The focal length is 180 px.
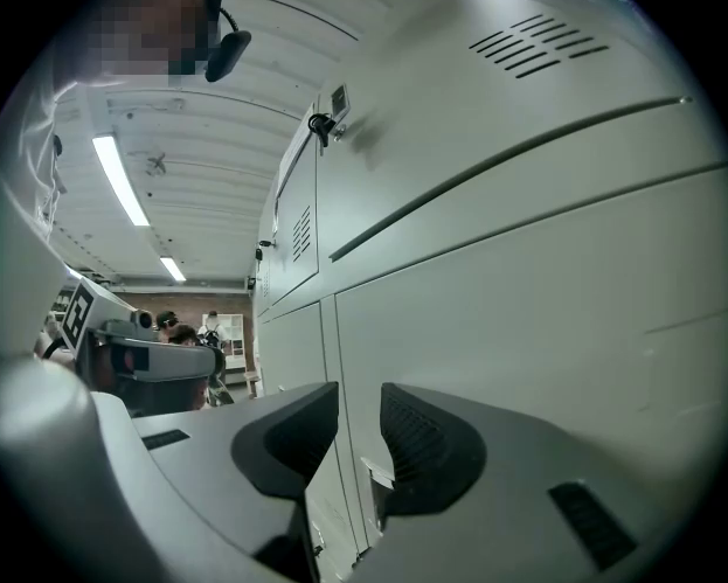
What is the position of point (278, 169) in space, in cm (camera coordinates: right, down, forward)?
(-25.7, -37.2, 44.8)

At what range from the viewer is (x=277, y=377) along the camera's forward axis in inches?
13.18

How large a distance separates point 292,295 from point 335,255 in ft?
0.43

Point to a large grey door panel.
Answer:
[554,285]

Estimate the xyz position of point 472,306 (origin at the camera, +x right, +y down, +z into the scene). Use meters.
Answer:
(0.046, 0.006, 0.068)

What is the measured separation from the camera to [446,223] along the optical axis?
77 mm

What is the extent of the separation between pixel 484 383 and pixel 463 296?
0.127 feet

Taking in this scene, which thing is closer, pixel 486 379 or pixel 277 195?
pixel 486 379

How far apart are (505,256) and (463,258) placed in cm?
1.8

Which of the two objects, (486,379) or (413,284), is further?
(413,284)

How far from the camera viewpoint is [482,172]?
0.06m

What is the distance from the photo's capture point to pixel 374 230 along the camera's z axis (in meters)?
0.12

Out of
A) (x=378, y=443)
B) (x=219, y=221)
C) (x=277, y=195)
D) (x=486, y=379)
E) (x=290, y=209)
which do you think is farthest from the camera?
(x=219, y=221)

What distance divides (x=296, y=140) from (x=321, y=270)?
1.222ft

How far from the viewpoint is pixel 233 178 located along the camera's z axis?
1.38 m

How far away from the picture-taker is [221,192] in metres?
1.48

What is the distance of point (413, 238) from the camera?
0.09 m

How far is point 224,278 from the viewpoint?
12.311 feet
